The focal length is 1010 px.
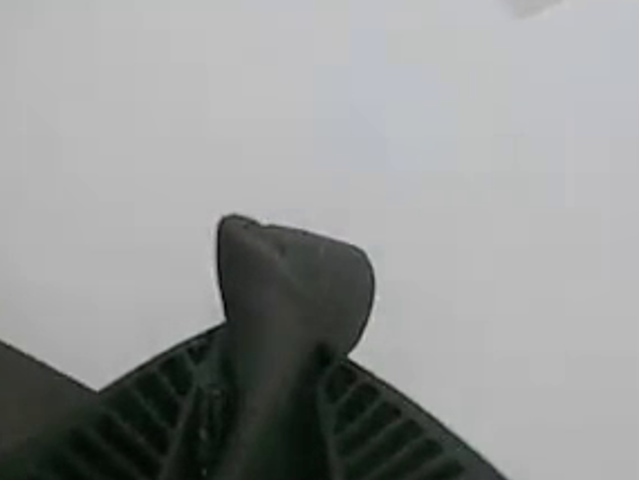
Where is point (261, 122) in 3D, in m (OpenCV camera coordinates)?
(-0.026, -0.053, 0.452)

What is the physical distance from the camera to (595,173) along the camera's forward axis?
438mm

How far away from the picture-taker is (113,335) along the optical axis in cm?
50.4

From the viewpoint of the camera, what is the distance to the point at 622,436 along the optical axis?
19.02 inches

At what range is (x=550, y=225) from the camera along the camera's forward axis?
0.448 metres

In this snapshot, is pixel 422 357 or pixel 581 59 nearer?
pixel 581 59

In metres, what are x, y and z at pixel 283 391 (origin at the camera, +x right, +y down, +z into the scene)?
(-0.004, 0.018, 0.125)

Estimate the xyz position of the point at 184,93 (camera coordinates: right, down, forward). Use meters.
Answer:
(-0.061, -0.066, 0.453)

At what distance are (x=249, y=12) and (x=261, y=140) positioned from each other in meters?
0.058

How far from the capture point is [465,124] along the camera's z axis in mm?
438

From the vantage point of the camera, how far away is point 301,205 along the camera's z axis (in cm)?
46.3

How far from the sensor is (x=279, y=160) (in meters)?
0.457

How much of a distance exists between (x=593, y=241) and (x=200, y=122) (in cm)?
18.4

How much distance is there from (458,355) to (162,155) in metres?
0.167

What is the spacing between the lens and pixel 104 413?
0.108 metres

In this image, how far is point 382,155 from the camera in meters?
0.448

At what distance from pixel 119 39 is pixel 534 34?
18.2 cm

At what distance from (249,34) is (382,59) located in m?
0.059

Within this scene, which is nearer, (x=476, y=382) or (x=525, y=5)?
(x=525, y=5)

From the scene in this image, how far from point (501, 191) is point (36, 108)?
0.215 m
